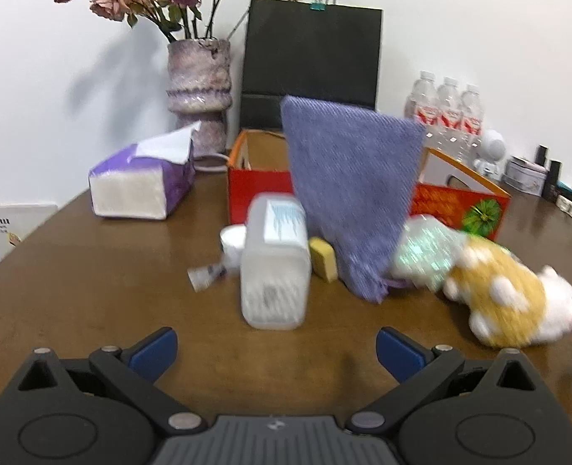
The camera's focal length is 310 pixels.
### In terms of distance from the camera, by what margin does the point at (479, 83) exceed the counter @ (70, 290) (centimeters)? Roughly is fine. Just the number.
38

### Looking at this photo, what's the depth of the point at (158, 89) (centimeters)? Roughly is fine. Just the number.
62

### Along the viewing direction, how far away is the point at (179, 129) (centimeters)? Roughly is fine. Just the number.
58

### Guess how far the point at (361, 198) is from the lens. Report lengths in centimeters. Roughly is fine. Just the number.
20

